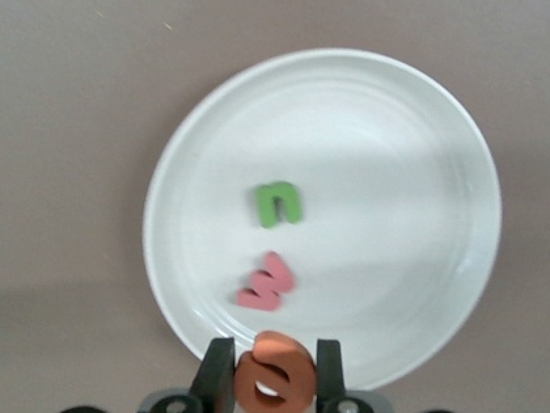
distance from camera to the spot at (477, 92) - 29.2 cm
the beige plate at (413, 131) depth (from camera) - 28.1 cm
